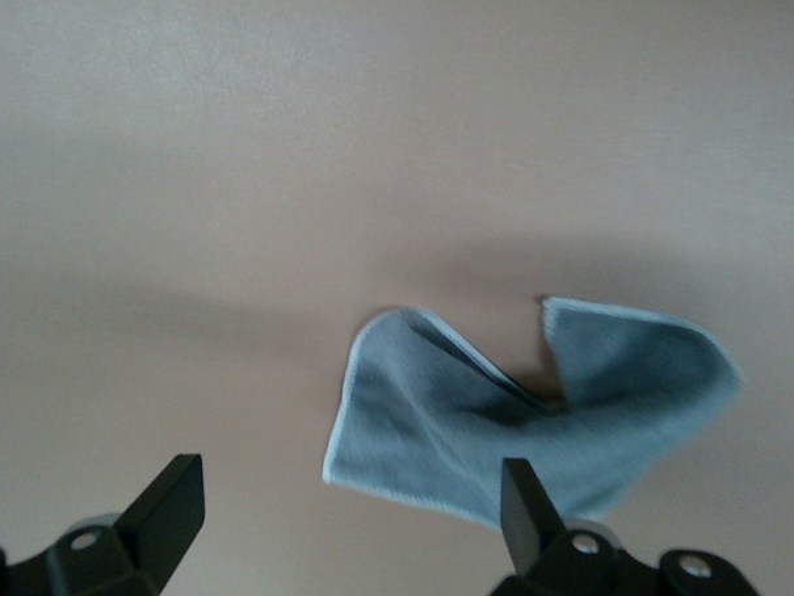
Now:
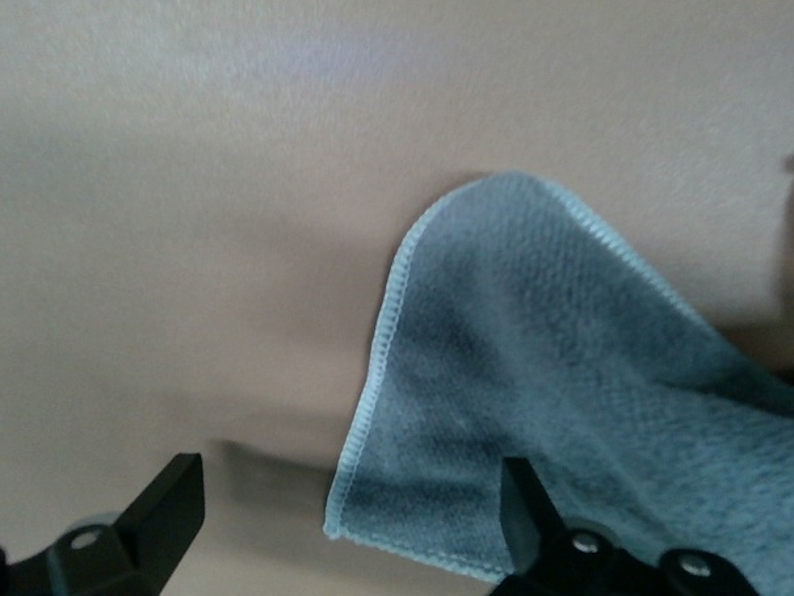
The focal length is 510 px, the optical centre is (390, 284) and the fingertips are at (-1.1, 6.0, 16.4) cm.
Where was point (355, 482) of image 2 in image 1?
[337, 454]
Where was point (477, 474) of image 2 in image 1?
[396, 448]
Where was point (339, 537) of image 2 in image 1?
[330, 482]
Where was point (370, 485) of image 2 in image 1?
[345, 455]
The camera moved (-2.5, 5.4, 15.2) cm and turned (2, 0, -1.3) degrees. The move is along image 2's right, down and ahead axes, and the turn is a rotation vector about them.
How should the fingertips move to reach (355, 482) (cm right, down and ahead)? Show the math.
Same point in image 1: (337, 454)
Lens distortion: small, but the shift is too small to rely on once the turn is undone
Depth by eye ≈ 15.9 cm
Right of the camera = (x − centre x) × depth ÷ focal length = (355 − 390) × 15.9 ÷ 510 = -1.1 cm
Down from the camera = (y − centre y) × depth ÷ focal length = (482 − 284) × 15.9 ÷ 510 = 6.2 cm
From the fingertips = (right, down, depth) − fingertips = (-1.1, 6.2, 15.9) − (-1.1, 6.0, 16.4) = (0.0, 0.2, -0.5) cm
Between the fingers? yes
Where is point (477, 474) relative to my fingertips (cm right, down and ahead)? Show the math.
Same point in image 1: (396, 448)
Lens distortion: small
With the camera's turn undone = (396, 448) rotated by (-2, 0, 1.3) degrees = (392, 468)
Shift in x = 392 − 477 = -85 px
Pixels from centre = 392 − 390 = 2 px
Depth = (focal length × move right − pixels from centre × move ahead) ÷ shift = (510 × (-2.5) − 2 × 15.2) ÷ (-85) = (-1275 − 30.4) ÷ (-85) = -1305.4 ÷ (-85) = 15.4 cm
Right of the camera = (x − centre x) × depth ÷ focal length = (477 − 390) × 15.4 ÷ 510 = 2.6 cm
Down from the camera = (y − centre y) × depth ÷ focal length = (474 − 284) × 15.4 ÷ 510 = 5.7 cm
From the fingertips = (right, down, depth) − fingertips = (2.6, 5.7, 15.4) − (-1.1, 6.0, 16.4) = (3.7, -0.3, -1.0) cm
Between the fingers? maybe
